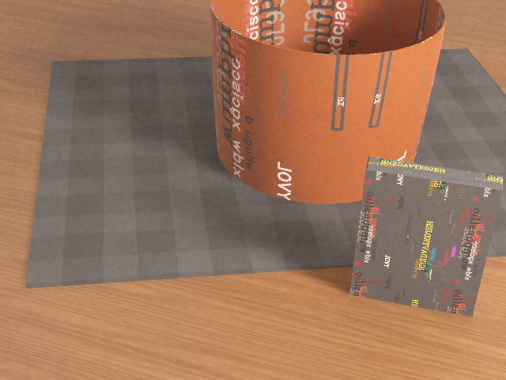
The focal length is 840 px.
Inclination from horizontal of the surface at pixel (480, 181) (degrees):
2
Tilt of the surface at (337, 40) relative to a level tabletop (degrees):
87
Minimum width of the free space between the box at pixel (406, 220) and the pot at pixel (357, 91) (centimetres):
7.5
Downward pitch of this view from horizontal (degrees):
34
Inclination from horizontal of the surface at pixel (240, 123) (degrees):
87
